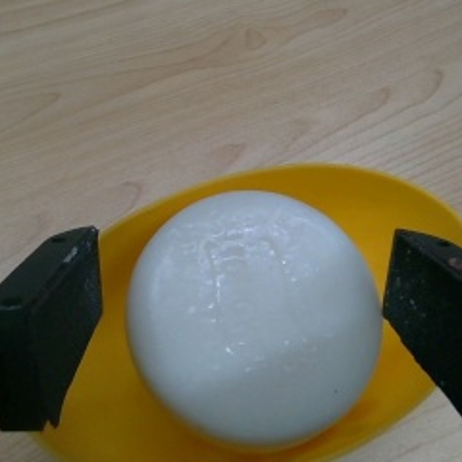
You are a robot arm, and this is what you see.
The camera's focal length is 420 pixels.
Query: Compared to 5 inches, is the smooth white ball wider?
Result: No.
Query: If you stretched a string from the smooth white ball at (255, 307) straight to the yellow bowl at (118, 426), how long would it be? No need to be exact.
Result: Around 2 inches.
